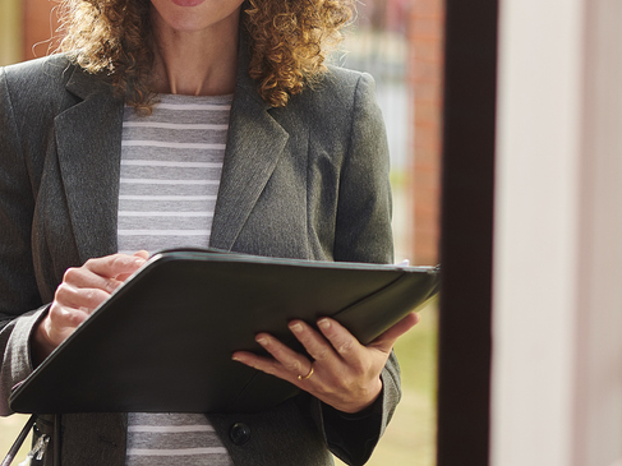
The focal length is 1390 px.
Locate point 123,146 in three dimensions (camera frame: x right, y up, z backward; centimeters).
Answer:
(-25, 12, -185)

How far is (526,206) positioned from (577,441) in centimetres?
18

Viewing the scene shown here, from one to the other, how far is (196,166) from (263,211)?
12 centimetres

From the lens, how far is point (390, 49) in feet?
48.0

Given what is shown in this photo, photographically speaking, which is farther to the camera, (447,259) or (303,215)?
(303,215)

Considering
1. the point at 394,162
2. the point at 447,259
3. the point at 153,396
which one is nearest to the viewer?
the point at 447,259

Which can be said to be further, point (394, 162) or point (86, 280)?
point (394, 162)

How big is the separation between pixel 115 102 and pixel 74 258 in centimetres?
23

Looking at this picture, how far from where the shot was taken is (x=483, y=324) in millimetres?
1153

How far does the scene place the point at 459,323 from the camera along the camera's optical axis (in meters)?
1.18

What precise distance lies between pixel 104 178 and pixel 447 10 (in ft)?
2.45

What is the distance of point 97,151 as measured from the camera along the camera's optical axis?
1.82 meters

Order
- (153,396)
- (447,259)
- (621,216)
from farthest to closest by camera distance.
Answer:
(153,396), (447,259), (621,216)

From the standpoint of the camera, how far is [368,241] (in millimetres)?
1875

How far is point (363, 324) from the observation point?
5.17 feet

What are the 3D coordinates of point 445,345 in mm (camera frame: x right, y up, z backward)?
(117, -97, -1210)

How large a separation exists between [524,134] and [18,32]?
28.1 feet

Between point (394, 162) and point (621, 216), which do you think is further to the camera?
point (394, 162)

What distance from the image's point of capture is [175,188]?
1.85m

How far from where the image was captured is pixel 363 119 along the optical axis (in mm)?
1922

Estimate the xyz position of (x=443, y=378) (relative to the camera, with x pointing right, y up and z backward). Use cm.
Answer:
(12, -13, -121)

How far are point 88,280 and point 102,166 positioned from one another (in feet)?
0.72

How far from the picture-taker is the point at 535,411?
1.06 meters
